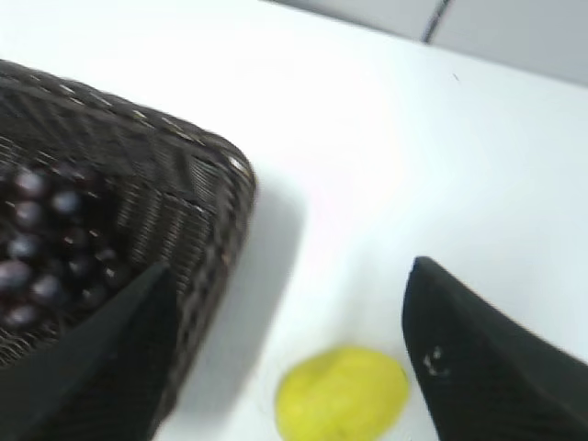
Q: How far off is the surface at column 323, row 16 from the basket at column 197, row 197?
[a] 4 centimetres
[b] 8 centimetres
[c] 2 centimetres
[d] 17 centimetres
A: d
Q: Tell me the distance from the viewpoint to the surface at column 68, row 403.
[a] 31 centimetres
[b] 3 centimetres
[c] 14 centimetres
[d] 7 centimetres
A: d
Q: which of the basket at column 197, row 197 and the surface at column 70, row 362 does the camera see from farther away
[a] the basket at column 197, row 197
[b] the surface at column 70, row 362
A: a
